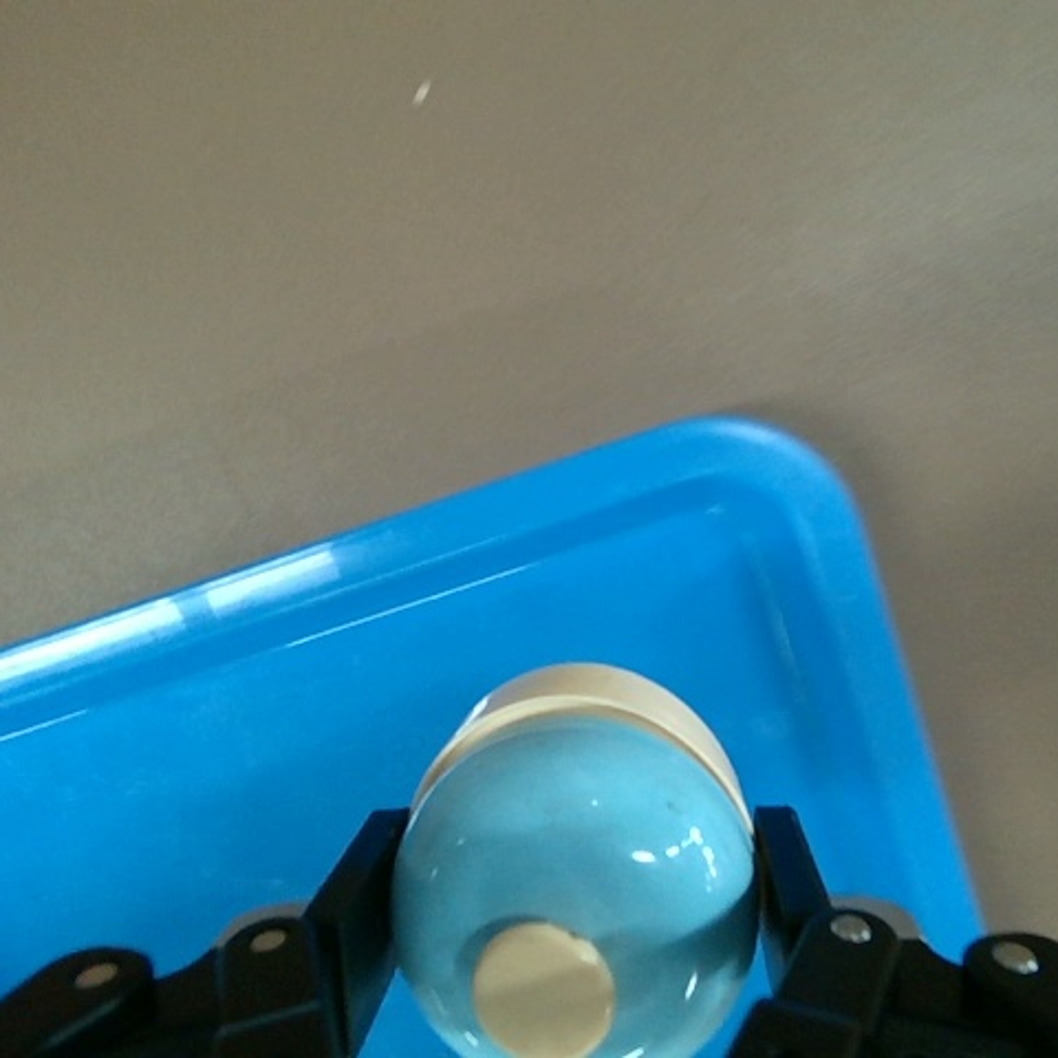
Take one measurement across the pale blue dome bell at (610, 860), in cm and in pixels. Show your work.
Real size ≈ 5.5 cm
Edge pixels: (395, 860), (754, 860)
Size in the image = 754 - 395 = 359 px
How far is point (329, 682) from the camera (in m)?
0.237
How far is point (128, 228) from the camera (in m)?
0.226
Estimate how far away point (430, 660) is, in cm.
23.6
